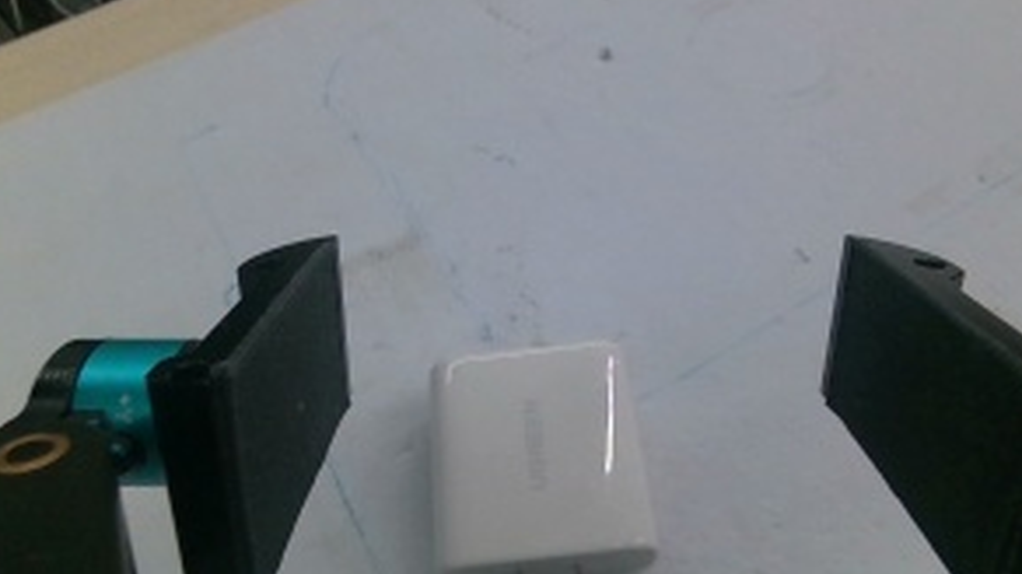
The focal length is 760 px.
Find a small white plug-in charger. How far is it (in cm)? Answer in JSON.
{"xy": [540, 470], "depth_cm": 16.3}
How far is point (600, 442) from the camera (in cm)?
16.6
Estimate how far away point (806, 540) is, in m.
0.177
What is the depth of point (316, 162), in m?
0.248
